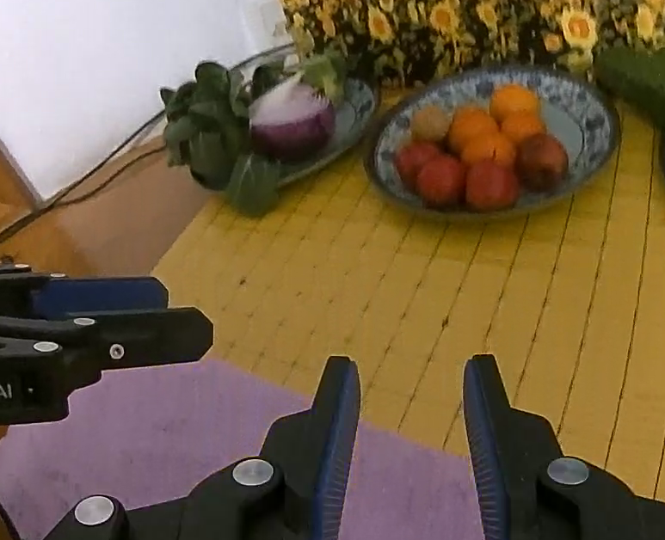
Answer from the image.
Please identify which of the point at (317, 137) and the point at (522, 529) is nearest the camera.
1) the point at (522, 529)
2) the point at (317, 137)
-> 1
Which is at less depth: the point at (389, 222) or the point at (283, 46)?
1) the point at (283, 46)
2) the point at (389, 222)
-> 2
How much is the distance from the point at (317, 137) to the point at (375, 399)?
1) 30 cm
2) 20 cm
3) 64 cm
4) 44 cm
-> 2
